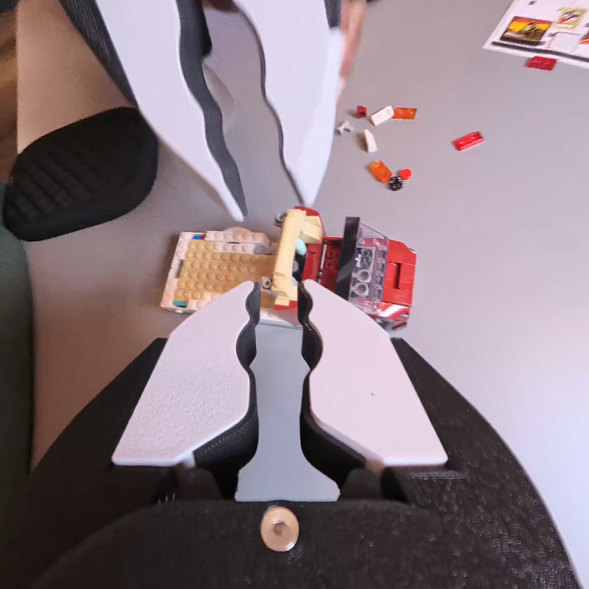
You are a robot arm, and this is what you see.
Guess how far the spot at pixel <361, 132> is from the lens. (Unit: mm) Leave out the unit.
268
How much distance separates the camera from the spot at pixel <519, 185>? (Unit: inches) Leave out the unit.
8.8
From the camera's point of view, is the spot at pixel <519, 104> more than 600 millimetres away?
Nope.
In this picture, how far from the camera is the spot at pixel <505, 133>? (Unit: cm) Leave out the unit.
23.8
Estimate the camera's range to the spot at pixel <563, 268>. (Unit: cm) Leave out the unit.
20.3
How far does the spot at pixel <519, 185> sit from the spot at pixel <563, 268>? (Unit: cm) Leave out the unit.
6.2
